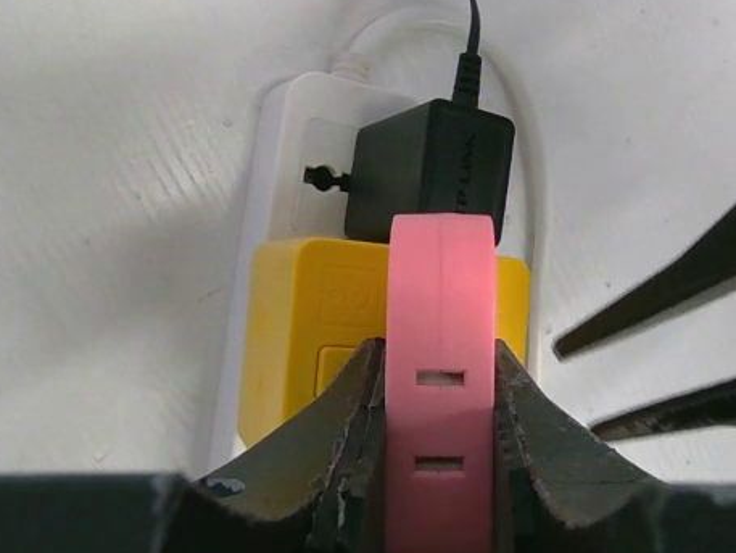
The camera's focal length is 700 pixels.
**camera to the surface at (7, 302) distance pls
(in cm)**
21.1 cm

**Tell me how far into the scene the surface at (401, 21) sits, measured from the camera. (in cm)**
25.7 cm

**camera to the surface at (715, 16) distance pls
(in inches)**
12.8 in

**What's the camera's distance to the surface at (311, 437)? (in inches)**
3.6 in

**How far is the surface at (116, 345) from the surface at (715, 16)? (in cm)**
30.5 cm

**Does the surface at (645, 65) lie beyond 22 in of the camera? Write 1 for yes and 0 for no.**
0

